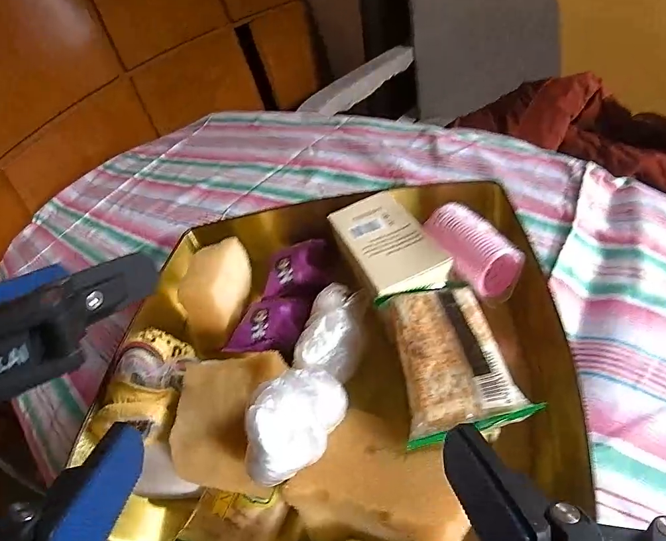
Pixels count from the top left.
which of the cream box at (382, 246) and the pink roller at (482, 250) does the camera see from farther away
the cream box
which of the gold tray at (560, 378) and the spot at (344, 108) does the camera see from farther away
the spot at (344, 108)
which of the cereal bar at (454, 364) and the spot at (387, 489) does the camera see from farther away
the cereal bar at (454, 364)
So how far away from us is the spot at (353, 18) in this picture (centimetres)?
124.6 cm
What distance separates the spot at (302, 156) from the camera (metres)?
0.524 m
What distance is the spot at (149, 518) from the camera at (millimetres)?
203 mm
